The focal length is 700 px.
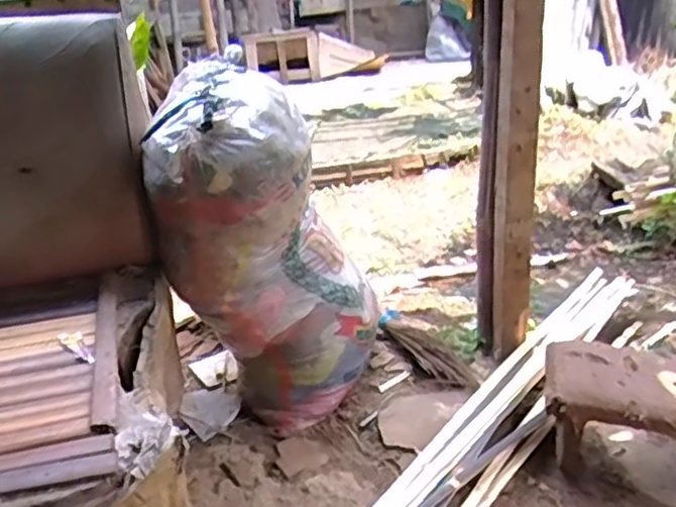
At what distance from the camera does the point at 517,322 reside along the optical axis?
151.3cm

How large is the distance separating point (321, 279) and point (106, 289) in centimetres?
39.1

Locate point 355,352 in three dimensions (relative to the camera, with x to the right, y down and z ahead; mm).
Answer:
(35, 195, 1363)

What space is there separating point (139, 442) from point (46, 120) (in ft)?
1.925

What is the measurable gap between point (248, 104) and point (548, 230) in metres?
2.034

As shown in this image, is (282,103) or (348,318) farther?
(348,318)

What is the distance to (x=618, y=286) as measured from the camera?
6.211ft

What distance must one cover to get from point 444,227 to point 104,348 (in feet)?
6.789

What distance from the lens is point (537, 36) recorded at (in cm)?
135.5

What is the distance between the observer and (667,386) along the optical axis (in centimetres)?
117.9

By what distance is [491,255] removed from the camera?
148.5 centimetres

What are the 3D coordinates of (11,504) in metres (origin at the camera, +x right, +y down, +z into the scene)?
(-0.324, 0.249, 0.691)

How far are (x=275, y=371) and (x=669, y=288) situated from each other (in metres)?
1.308

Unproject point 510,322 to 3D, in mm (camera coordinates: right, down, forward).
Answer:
(376, 151, 1521)

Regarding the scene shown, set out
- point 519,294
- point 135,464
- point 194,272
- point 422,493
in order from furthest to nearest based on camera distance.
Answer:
point 519,294 > point 194,272 > point 422,493 > point 135,464

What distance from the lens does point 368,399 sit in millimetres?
1437

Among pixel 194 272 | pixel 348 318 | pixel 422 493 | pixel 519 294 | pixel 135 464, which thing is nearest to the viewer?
pixel 135 464

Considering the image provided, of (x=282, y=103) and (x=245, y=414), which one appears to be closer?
(x=282, y=103)

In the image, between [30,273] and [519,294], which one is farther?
[519,294]

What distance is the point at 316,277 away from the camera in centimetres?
132.1

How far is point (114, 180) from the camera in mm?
1152

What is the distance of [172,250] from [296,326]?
0.924ft

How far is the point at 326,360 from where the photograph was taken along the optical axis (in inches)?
53.26
